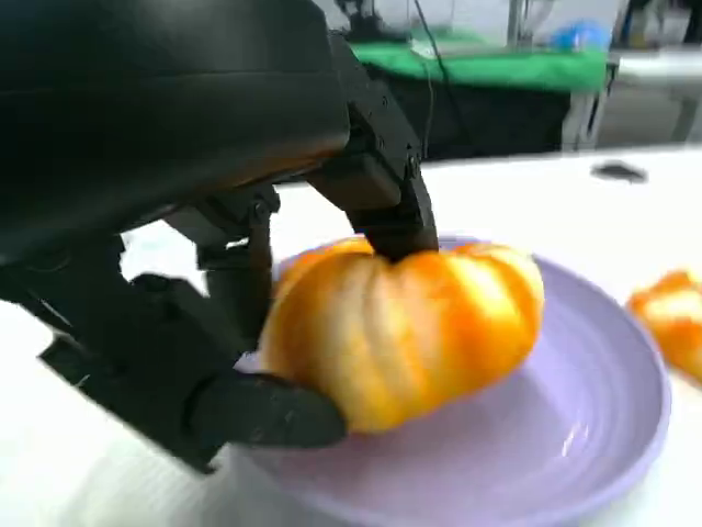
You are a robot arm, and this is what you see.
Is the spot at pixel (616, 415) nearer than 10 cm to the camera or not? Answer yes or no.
No.
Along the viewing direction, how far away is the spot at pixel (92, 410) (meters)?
About 0.200 m.
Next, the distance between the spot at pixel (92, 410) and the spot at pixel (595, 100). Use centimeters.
About 101.4 cm.
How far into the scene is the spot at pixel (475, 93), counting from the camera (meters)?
About 0.826 m.
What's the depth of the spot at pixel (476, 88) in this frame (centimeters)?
About 82.2 cm.
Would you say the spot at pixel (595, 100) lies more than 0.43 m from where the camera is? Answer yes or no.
Yes.
